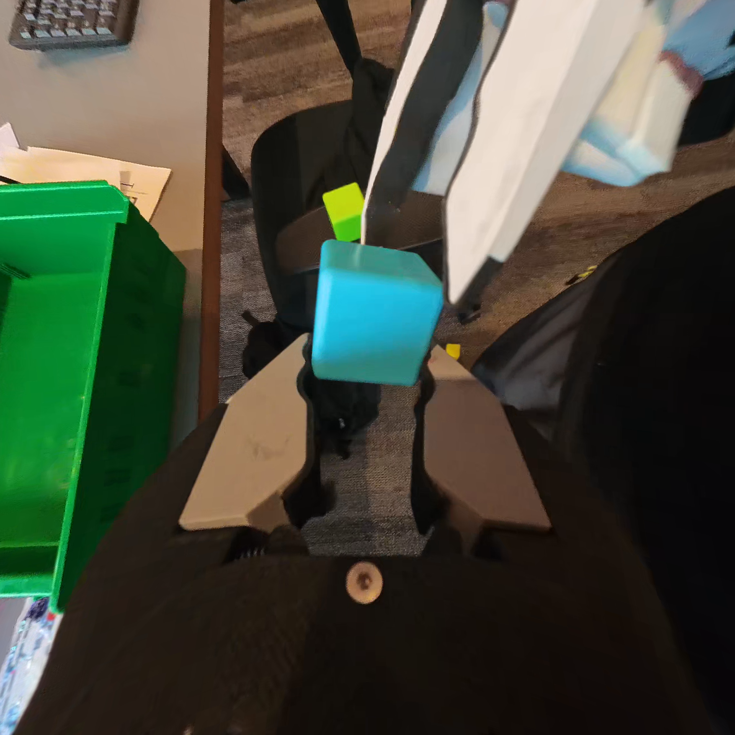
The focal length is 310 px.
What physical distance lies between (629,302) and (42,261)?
0.498m

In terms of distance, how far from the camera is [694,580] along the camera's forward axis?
0.133 m

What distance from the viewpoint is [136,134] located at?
371 millimetres

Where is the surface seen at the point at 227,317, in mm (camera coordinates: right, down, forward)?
(-531, -189, 1167)

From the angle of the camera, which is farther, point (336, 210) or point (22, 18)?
point (22, 18)

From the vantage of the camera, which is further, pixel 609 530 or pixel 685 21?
pixel 685 21

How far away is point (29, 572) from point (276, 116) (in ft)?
5.509

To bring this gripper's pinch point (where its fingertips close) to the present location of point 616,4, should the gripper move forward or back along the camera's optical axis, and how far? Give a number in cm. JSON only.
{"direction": "back", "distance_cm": 9.7}

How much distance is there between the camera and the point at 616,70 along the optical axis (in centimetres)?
6.0

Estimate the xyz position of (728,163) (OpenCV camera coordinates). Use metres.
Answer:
(1.220, -0.690, 1.041)

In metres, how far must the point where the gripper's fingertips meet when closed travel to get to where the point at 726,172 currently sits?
1.625

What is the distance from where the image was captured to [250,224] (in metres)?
1.242

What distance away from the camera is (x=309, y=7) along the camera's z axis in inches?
57.17

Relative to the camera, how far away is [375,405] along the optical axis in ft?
3.198

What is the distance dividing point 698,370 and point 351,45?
82.8 cm

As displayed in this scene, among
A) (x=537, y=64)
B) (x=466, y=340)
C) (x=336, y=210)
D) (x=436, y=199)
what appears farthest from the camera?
(x=466, y=340)

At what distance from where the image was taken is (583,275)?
3.351ft

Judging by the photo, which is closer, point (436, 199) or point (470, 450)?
point (470, 450)

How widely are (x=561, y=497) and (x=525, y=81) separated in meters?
0.087

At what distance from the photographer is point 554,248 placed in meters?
1.056

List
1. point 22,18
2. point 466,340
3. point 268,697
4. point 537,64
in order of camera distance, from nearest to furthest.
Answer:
point 268,697 < point 537,64 < point 22,18 < point 466,340

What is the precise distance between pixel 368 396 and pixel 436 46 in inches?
32.91

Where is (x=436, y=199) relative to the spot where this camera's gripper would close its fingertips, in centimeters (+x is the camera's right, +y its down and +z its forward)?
(8.4, -18.8, 21.9)

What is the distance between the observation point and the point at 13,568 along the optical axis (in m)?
0.230

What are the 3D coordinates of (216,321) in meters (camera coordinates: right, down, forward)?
(-0.161, -0.049, 0.330)

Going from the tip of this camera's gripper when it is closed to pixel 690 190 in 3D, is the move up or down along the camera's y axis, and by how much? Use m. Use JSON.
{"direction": "up", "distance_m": 0.579}

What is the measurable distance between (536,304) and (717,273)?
96.1 cm
